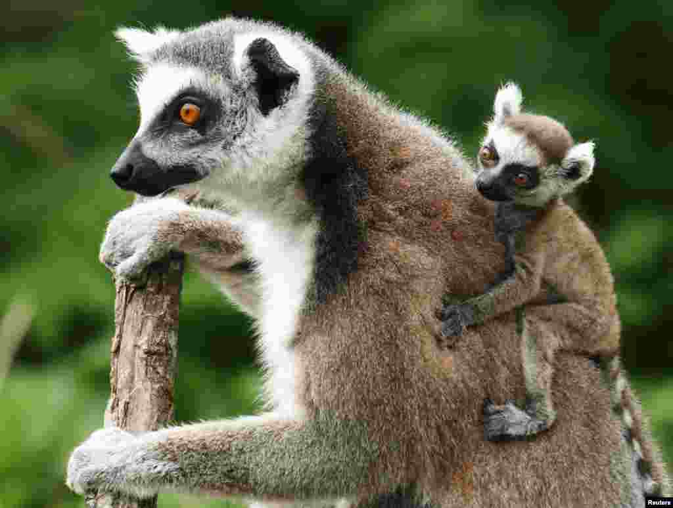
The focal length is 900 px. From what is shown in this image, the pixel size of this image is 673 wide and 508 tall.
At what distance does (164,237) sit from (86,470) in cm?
123

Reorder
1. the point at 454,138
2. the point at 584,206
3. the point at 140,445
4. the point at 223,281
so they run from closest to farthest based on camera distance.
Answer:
the point at 140,445
the point at 223,281
the point at 454,138
the point at 584,206

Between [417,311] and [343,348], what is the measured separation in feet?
1.25

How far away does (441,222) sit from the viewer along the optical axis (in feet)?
14.0

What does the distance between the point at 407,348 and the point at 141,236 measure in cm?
149

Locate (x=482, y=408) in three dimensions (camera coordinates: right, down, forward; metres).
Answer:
(0.68, 0.72, 4.20)

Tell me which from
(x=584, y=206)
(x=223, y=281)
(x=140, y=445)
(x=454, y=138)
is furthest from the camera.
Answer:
(x=584, y=206)

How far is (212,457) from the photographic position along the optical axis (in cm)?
399

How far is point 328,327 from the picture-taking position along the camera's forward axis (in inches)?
159

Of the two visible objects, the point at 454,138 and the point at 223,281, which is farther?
the point at 454,138

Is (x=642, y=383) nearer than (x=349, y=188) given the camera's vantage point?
No

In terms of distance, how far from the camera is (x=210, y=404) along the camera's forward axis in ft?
23.2

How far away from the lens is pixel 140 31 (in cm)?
489

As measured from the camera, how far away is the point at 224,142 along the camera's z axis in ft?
13.5

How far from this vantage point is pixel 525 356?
13.7ft

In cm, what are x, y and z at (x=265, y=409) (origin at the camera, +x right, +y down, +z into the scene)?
(-37, 82, 470)

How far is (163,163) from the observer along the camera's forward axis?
13.1 ft

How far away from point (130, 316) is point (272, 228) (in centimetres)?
81

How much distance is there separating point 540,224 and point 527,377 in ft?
2.43

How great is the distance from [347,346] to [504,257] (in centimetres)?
90

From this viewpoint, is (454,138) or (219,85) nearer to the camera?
(219,85)

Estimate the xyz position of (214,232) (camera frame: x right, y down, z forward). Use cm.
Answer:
(-67, -12, 490)

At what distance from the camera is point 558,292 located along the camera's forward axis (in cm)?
427
